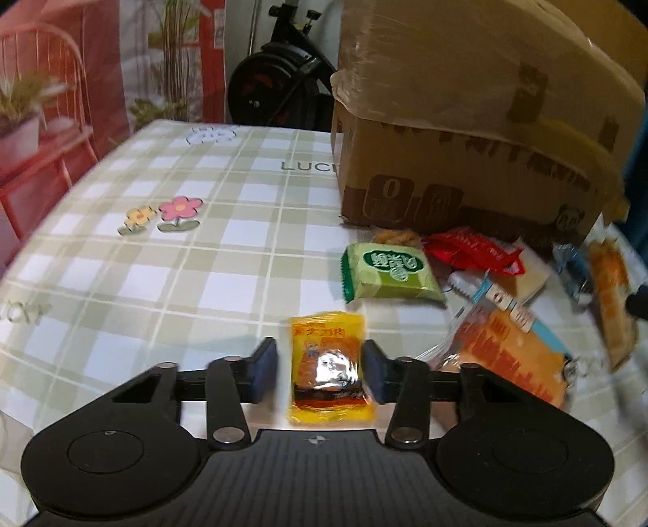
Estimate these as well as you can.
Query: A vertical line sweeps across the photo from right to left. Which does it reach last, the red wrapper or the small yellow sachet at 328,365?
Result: The small yellow sachet.
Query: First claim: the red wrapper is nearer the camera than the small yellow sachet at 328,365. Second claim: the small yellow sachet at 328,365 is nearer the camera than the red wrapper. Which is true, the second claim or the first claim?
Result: The second claim.
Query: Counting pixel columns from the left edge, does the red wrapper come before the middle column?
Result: No.
